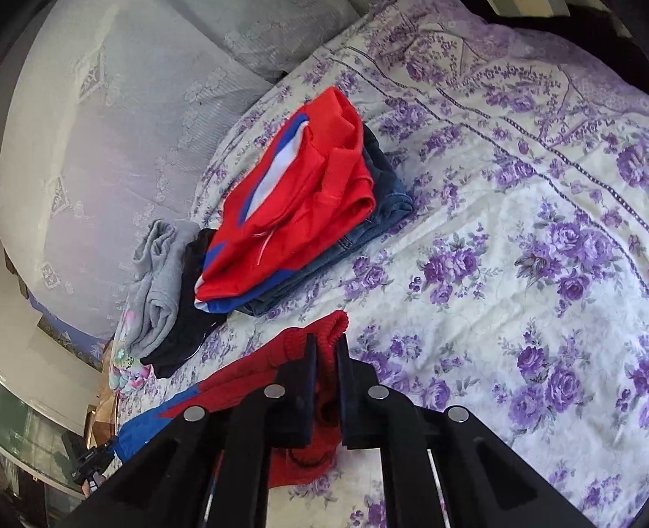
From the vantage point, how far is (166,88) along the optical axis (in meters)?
0.395

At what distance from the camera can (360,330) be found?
191mm

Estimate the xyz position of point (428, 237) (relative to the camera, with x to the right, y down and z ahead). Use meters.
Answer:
(0.081, -0.021, 0.191)

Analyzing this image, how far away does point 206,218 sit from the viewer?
0.551 m

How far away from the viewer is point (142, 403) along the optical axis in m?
0.438

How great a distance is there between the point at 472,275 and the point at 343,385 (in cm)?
11.8

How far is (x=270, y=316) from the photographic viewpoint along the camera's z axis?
280 millimetres

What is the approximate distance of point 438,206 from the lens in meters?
0.199

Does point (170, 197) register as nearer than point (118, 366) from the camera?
No

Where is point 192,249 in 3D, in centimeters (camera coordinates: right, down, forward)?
(-20.1, -2.3, 35.9)

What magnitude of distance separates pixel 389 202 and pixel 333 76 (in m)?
0.279

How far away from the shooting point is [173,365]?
0.400 meters

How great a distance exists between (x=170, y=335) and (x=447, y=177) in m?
0.435

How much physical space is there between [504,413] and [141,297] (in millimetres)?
440

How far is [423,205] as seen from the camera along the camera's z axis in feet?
0.698

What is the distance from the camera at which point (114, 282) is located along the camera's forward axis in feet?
2.588

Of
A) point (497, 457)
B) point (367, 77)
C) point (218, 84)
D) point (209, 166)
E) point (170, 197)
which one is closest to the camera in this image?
point (497, 457)

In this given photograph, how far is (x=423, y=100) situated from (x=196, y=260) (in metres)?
0.395

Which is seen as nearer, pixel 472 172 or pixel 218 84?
pixel 472 172

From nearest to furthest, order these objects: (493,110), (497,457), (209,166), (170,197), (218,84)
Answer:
1. (497,457)
2. (493,110)
3. (218,84)
4. (209,166)
5. (170,197)

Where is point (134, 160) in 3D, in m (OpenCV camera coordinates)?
(-0.509, -0.284, 0.519)

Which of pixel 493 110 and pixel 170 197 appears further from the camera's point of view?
pixel 170 197

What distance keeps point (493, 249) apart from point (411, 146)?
18.5 cm
